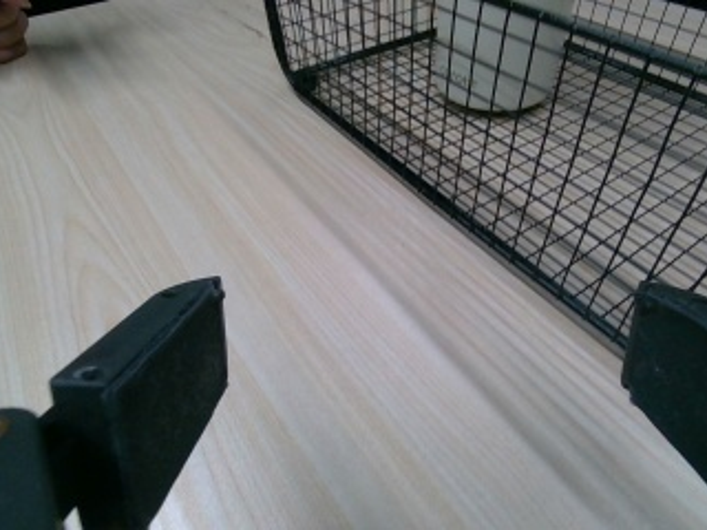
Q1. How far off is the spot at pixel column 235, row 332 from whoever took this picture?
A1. about 0.200 metres

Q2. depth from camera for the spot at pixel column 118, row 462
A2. about 0.063 metres

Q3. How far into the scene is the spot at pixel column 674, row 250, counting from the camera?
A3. about 0.211 metres

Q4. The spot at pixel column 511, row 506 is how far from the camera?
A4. about 0.144 metres

